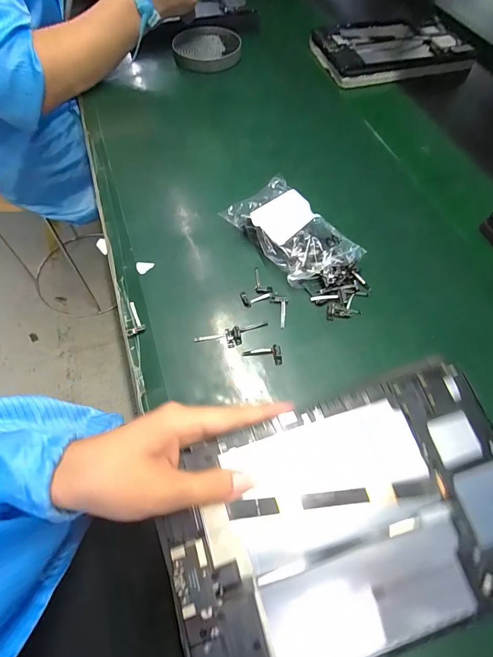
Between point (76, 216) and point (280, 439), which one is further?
point (76, 216)

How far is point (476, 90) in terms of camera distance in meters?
0.660

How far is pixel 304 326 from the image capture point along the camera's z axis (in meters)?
0.345

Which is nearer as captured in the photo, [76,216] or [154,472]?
[154,472]

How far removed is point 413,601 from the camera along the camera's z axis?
0.709ft

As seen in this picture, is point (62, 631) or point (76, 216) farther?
point (76, 216)

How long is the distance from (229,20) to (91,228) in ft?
2.949

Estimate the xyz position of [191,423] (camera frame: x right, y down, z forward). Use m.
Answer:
(-0.036, 0.062, 0.230)

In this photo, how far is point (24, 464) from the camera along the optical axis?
0.213 metres

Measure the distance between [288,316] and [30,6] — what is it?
25.28 inches

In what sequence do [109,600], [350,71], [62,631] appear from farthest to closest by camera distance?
[350,71], [109,600], [62,631]

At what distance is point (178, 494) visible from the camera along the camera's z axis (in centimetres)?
21.5

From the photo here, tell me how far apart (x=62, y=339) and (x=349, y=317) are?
1072mm

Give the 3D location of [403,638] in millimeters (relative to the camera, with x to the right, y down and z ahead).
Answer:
(94, 185, 209)

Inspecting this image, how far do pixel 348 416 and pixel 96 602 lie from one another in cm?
28.9

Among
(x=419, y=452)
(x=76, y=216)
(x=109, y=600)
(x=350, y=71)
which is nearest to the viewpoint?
(x=419, y=452)

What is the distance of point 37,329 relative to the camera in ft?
3.826

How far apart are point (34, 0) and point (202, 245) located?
0.503 meters

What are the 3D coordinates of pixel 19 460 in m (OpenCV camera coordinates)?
(-0.138, 0.080, 0.213)

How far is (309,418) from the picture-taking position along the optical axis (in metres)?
0.256

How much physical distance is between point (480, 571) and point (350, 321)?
210 mm

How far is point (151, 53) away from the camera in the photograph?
624 millimetres

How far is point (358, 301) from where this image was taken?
1.174 ft
